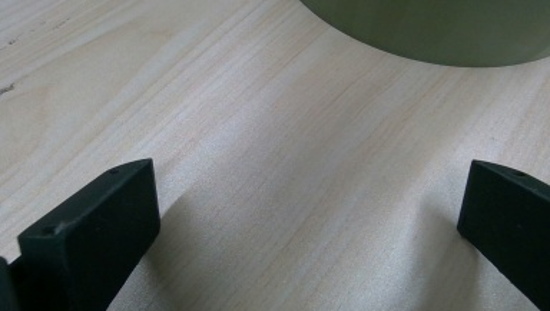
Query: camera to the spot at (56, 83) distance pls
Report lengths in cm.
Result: around 12.3 cm
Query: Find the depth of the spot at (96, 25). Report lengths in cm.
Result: around 13.7 cm
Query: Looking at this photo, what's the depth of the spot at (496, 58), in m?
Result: around 0.117 m
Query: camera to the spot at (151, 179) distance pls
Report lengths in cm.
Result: around 8.0 cm
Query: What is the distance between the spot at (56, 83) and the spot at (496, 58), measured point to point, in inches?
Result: around 6.8 in
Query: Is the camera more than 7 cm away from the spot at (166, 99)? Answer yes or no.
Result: yes
